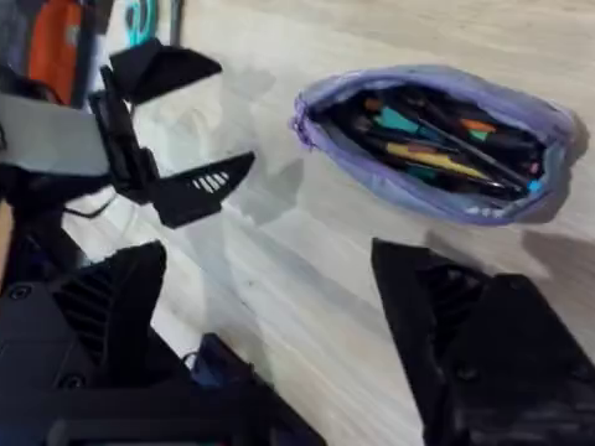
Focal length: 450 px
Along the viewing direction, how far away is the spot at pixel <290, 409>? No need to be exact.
50 cm.
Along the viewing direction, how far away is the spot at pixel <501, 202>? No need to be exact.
32 cm.
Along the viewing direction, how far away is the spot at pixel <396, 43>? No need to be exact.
42 cm.
